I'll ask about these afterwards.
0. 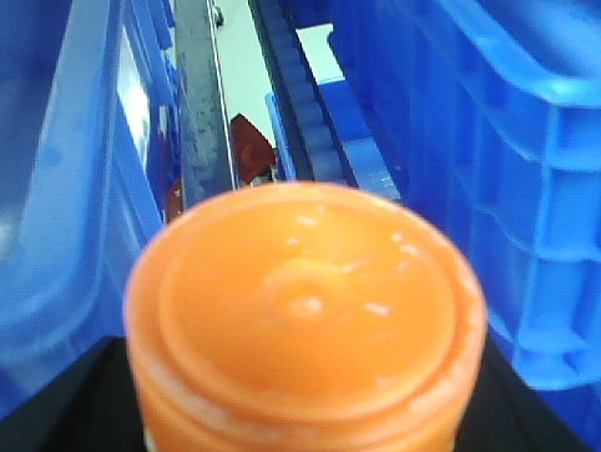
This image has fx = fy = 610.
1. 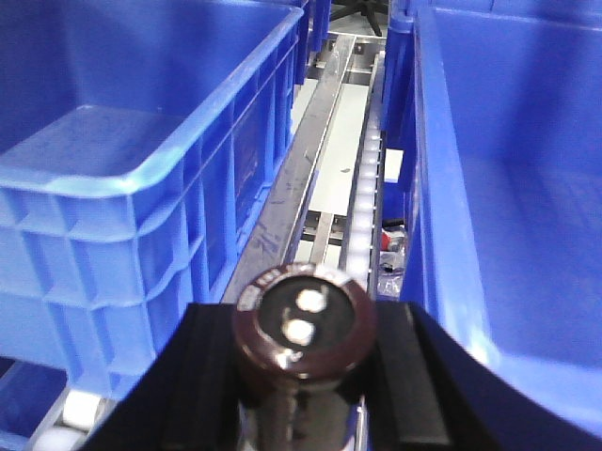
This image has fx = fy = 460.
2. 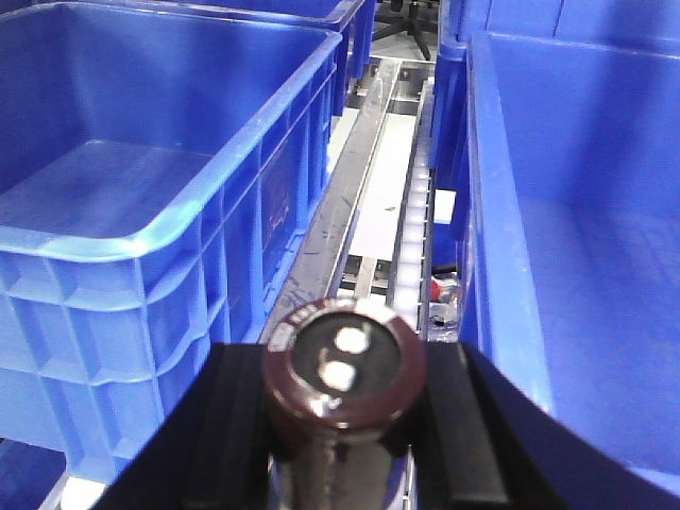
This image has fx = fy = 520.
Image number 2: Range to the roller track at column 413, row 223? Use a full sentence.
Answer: The roller track at column 413, row 223 lies at roughly 591 millimeters from the camera.
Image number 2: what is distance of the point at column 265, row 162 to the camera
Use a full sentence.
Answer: The point at column 265, row 162 is at a depth of 358 millimeters.
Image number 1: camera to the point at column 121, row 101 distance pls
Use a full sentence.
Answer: From where the picture was taken, the point at column 121, row 101 is about 666 millimeters away.
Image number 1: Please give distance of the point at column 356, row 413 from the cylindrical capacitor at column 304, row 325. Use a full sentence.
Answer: The vector from the point at column 356, row 413 to the cylindrical capacitor at column 304, row 325 has a length of 28 millimeters.
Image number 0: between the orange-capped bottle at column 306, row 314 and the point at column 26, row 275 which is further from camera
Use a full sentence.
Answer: Of the orange-capped bottle at column 306, row 314 and the point at column 26, row 275, the more remote from the camera is the point at column 26, row 275.
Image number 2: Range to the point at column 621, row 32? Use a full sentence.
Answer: From the lens, the point at column 621, row 32 is about 499 millimeters away.
